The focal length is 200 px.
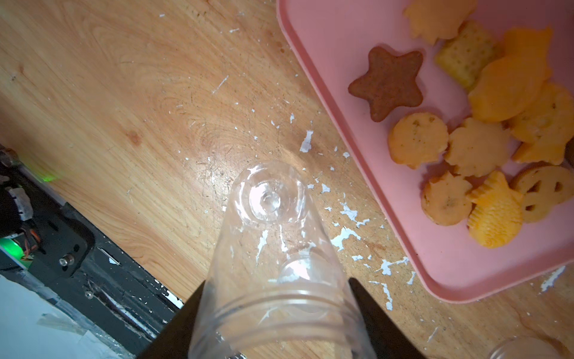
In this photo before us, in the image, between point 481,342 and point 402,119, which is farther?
point 481,342

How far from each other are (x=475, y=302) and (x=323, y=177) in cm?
19.2

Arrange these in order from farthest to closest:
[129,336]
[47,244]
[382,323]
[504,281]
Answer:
[129,336], [47,244], [504,281], [382,323]

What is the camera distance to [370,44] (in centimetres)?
16.1

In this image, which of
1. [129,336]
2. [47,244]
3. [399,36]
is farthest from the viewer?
[129,336]

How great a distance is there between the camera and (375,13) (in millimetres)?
157

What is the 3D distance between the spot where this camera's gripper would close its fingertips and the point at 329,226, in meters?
0.115

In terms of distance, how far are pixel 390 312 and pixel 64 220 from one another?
0.376 metres

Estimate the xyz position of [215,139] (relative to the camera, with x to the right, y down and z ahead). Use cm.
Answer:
(-6.3, -3.2, 19.5)

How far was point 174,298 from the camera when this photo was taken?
0.245 metres

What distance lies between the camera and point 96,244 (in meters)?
0.242

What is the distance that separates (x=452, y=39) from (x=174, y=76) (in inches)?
9.05

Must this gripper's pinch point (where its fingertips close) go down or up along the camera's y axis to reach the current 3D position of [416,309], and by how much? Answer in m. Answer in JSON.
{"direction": "down", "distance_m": 0.079}

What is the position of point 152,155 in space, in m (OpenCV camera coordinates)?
(-0.132, -0.019, 0.207)

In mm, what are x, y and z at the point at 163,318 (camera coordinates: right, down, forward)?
(-147, 168, 253)

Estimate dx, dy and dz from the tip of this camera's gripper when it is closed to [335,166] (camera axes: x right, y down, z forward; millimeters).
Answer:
(51, -58, 92)

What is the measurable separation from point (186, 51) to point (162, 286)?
0.246 m

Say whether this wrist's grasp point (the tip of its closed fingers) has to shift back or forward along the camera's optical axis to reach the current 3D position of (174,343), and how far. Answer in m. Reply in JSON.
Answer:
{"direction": "back", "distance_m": 0.033}

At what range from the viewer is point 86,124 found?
0.685 ft

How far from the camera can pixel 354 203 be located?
0.193 metres

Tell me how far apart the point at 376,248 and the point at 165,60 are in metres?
0.262

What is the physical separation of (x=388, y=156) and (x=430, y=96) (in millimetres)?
54

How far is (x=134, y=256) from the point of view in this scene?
0.237 m

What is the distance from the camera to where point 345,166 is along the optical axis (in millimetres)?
186

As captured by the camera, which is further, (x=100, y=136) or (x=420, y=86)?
(x=100, y=136)

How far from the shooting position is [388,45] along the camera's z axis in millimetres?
160

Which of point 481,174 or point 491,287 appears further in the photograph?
point 491,287
